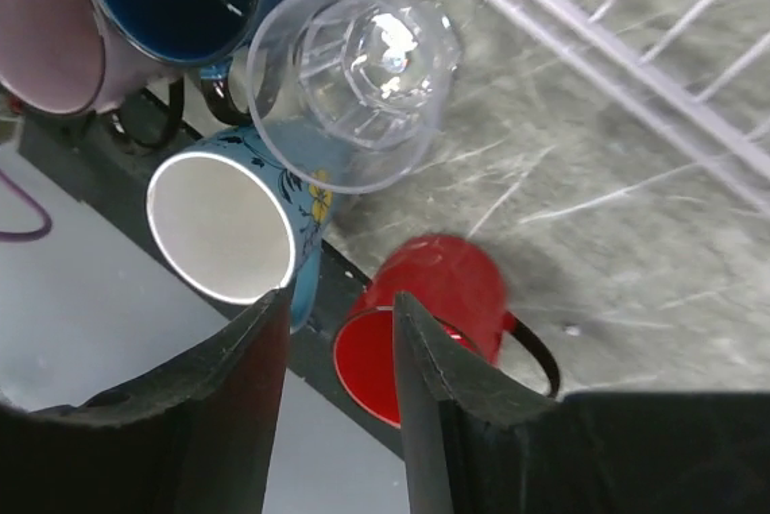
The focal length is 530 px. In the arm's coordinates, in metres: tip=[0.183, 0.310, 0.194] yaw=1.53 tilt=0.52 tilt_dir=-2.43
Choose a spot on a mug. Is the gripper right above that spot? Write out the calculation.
Mug: pixel (236, 223)
Spot straight below the gripper: (466, 127)
Error right in the picture ≈ -0.096 m
Error up in the picture ≈ -0.035 m
Picture right, in the arm's axes = (cos(yaw), sin(yaw)) = (cos(1.53), sin(1.53)) = (0.041, 0.999)
Picture up, in the arm's axes = (-sin(yaw), cos(yaw)) = (-0.999, 0.041)
Move = error right * picture right + error up * picture up = -0.096 * (0.041, 0.999) + (-0.035) * (-0.999, 0.041) = (0.031, -0.097) m
New position = tip + move = (0.183, 0.310) + (0.031, -0.097) = (0.214, 0.213) m
Length of the move = sqrt(0.031^2 + (-0.097)^2) = 0.102 m
Lined up (within 0.02 m)? 0.102 >= 0.02, so no
